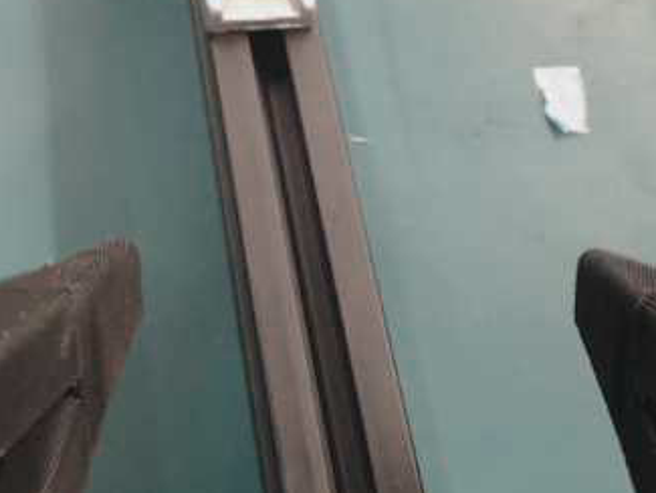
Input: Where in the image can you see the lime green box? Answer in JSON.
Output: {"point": null}
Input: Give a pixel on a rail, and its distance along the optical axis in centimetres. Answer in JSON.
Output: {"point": [313, 350], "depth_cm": 18.9}
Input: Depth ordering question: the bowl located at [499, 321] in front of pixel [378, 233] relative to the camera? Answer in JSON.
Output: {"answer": null}
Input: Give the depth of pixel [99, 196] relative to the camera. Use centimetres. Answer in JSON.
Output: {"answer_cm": 24.0}
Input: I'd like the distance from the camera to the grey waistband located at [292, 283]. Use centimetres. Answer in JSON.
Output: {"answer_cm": null}
